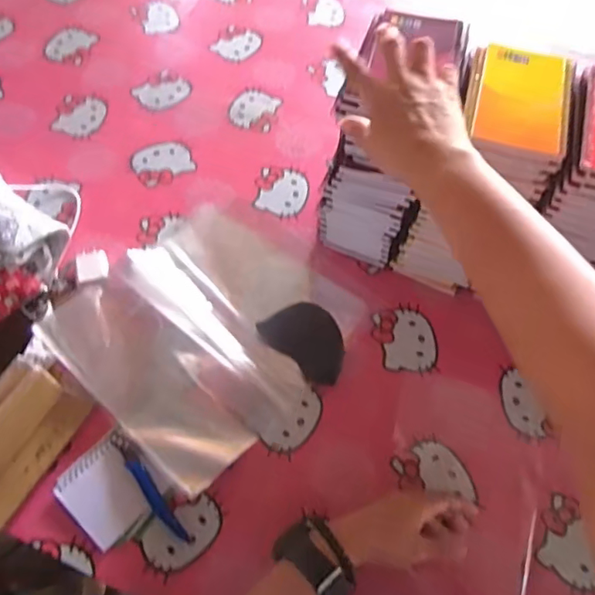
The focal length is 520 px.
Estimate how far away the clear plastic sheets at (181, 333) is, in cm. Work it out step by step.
Opposite edges: (111, 415), (303, 246)
Actual span ~ 29.6 cm
Span in the image = sqrt((303 - 111)**2 + (415 - 246)**2) = 256 px
Depth = focal length * actual span / span in the image = 520 * 29.6 / 256 = 60.1 cm
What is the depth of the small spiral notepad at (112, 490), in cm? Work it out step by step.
Opposite edges: (79, 527), (150, 465)
Actual span ~ 9.3 cm
Span in the image = sqrt((150 - 79)**2 + (527 - 465)**2) = 94 px
Depth = focal length * actual span / span in the image = 520 * 9.3 / 94 = 51.4 cm
